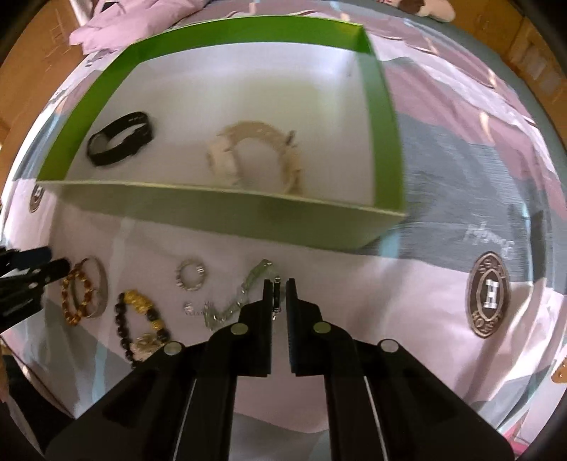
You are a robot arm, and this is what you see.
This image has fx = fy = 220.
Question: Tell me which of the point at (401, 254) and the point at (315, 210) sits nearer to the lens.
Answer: the point at (315, 210)

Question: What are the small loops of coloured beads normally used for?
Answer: Wearing as jewellery

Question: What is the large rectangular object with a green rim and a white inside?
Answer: An open box or tray

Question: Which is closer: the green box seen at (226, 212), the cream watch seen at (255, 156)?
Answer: the green box

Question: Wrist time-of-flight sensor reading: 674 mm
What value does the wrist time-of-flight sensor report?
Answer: 674 mm

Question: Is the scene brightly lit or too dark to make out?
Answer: Brightly lit

